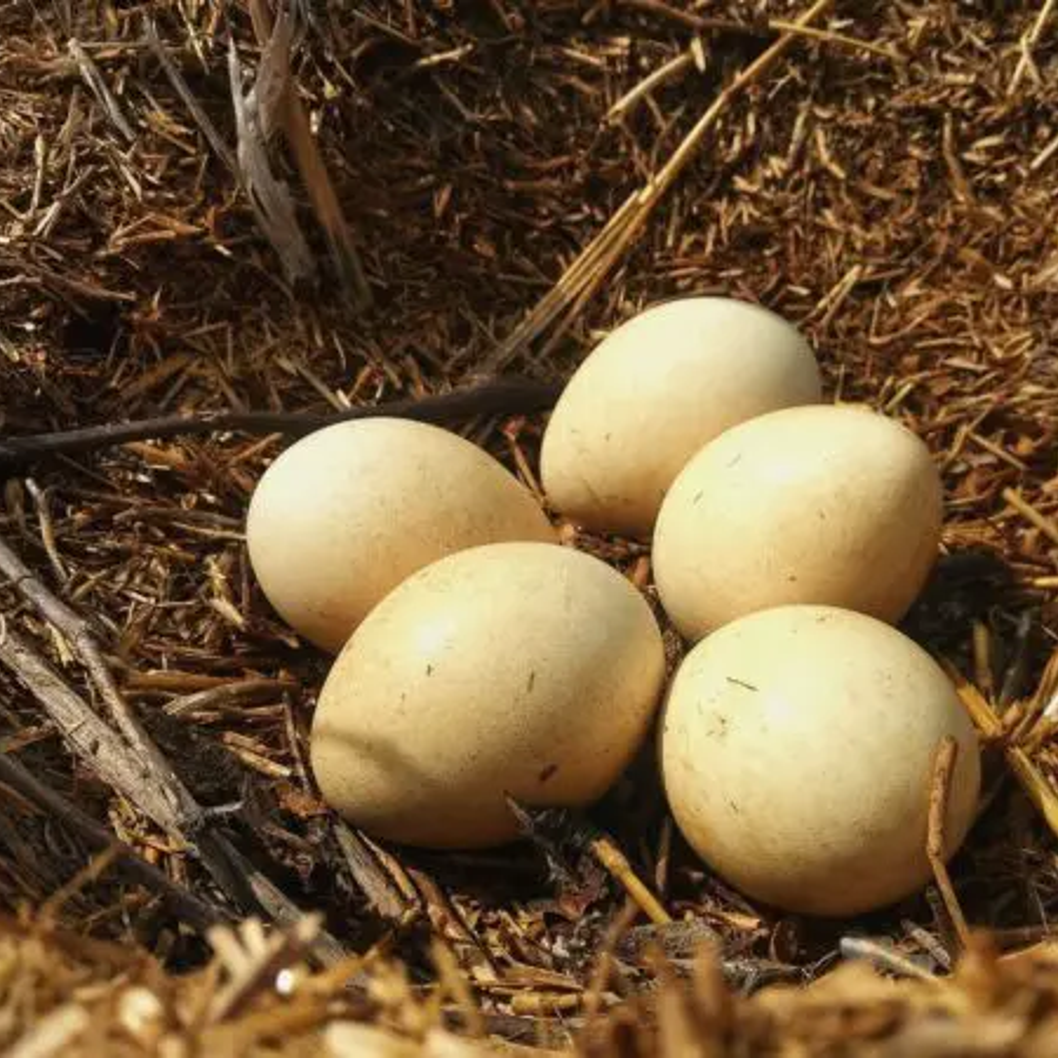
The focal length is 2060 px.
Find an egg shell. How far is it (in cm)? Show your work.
Position in the image: (485, 694)
Edge pixels: (325, 788), (645, 605)
Size in pixels = sqrt((645 - 325)**2 + (788 - 605)**2) = 369 px
Actual size ~ 5.7 cm
Depth = focal length * actual size / size in pixels = 2060 * 5.7 / 369 = 31.8 cm
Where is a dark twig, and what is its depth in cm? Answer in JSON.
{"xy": [81, 638], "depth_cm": 33.4}
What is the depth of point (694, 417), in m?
0.357
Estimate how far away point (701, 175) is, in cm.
43.1
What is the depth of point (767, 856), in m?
0.307
